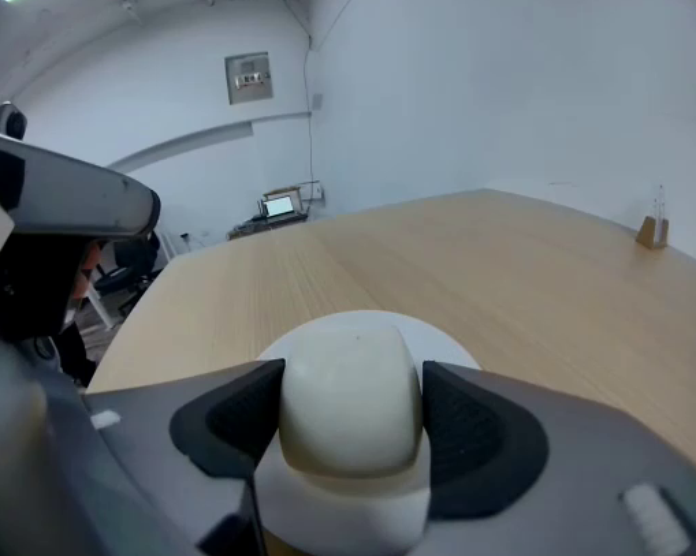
What's the camera's distance to the lit screen located at 283,206, in m? Answer in a sentence. -> Relative to the camera, the lit screen located at 283,206 sits at a depth of 1.76 meters.
How far does the light wooden table located at 523,282 lie from the point of view of this shot, in m? Answer in a sentence. -> The light wooden table located at 523,282 lies at roughly 0.20 meters from the camera.
Which of the surface at 386,129 or the surface at 296,176 is the shorter distance from the camera? Answer in a sentence. -> The nearer to the camera, of the surface at 386,129 and the surface at 296,176, is the surface at 386,129.
Identify the one closer to the camera: the surface at 190,227 or the surface at 475,239. Answer in a sentence. -> Of the two, the surface at 190,227 and the surface at 475,239, the one nearest the camera is the surface at 475,239.
Which one's further back, the surface at 395,174 or the surface at 324,126? Answer in a sentence. -> Looking at the surface at 395,174 and the surface at 324,126, the one further back is the surface at 324,126.
Camera-to-surface at 305,109 range, in m? Answer in a sentence. -> The range from the camera to the surface at 305,109 is 1.63 meters.
how far away is the lit screen located at 283,206 from the light wooden table located at 523,282
(Unit: m) Answer in a sentence. -> The light wooden table located at 523,282 and the lit screen located at 283,206 sit about 1.86 meters from each other.
